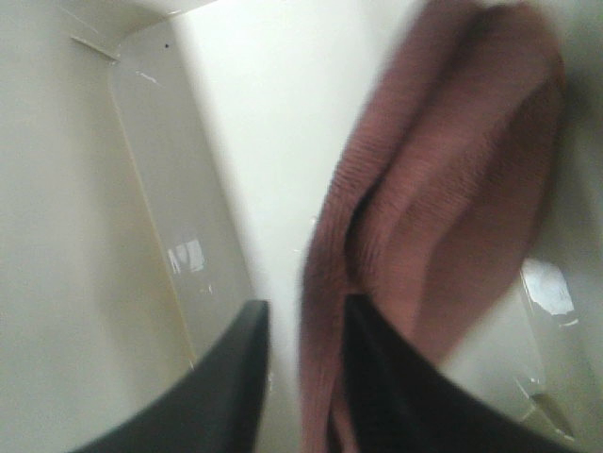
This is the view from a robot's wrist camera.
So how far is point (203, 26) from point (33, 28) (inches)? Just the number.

4.0

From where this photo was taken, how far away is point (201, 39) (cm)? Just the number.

31.4

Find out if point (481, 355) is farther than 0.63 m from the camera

no

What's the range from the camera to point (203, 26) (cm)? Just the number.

31.4

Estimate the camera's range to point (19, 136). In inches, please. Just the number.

9.3

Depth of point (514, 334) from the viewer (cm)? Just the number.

29.0

